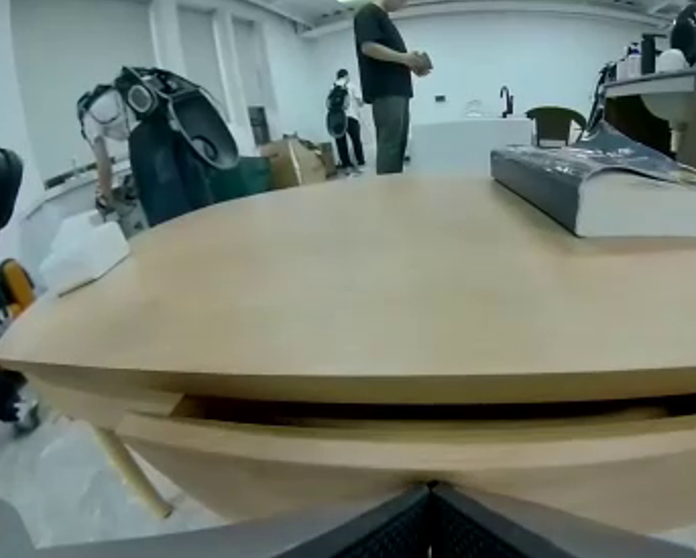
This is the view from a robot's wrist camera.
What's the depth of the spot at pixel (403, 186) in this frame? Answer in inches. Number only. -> 16.2
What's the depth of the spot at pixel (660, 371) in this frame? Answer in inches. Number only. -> 2.4
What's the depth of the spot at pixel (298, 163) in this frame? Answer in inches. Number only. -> 148.0
